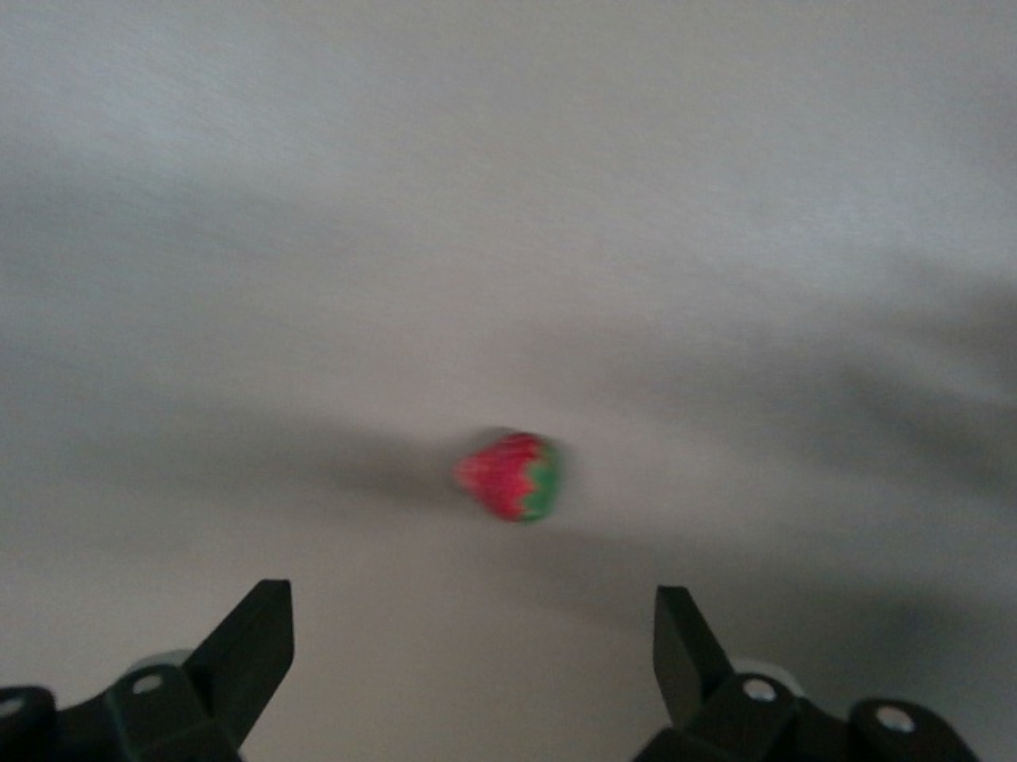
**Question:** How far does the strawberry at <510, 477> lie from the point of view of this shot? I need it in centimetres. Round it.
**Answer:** 21

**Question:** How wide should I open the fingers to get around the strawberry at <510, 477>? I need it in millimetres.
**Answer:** 33

